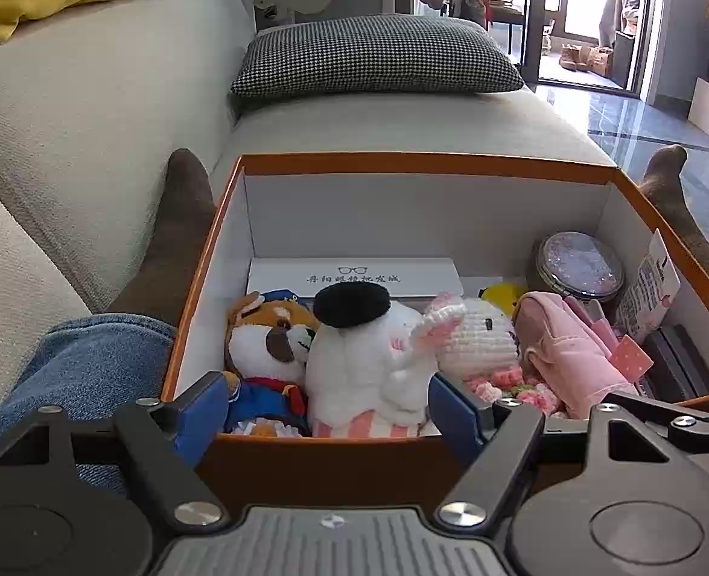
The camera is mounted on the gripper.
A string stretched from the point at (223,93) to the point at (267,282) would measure 0.452 m.
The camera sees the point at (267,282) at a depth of 0.290 m.
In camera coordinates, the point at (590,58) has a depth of 2.386 m.
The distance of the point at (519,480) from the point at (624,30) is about 3.248 m.
